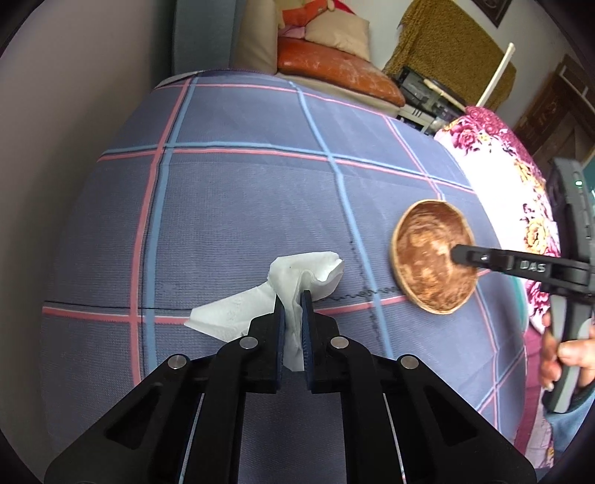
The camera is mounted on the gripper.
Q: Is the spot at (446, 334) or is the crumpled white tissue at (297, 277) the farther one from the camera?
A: spot at (446, 334)
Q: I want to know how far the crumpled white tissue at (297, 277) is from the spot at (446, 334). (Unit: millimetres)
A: 166
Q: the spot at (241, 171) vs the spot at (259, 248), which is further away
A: spot at (241, 171)
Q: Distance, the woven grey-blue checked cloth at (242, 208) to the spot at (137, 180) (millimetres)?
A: 101
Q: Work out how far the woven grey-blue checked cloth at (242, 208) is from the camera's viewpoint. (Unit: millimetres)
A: 173
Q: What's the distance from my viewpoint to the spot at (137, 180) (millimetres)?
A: 161
